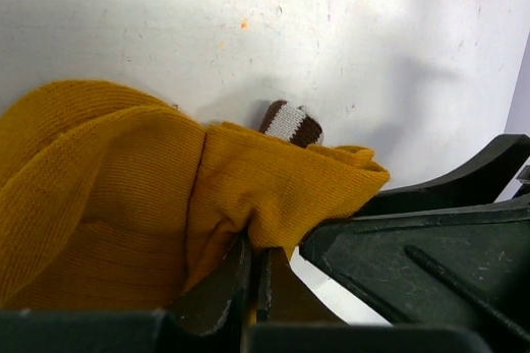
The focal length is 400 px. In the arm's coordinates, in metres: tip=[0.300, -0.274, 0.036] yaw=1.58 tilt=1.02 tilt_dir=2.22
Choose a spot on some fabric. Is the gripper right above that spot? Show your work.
Fabric: pixel (99, 199)
Going straight down, the gripper lands at: (261, 244)
Gap right in the image ≈ -0.048 m
Gap up in the image ≈ 0.025 m
Image right, in the arm's axes = (cos(yaw), sin(yaw)) = (cos(1.58), sin(1.58)) = (-0.009, 1.000)
Image up, in the arm's axes = (-sin(yaw), cos(yaw)) = (-1.000, -0.009)
Move = gap right × image right + gap up × image up = -0.048 × (-0.009, 1.000) + 0.025 × (-1.000, -0.009) = (-0.025, -0.048) m
Target = tip + move = (0.300, -0.274) + (-0.025, -0.048) = (0.275, -0.322) m
Length of the move = √((-0.025)² + (-0.048)²) = 0.054 m
Lined up (within 0.02 m)? 0.054 ≥ 0.02, so no
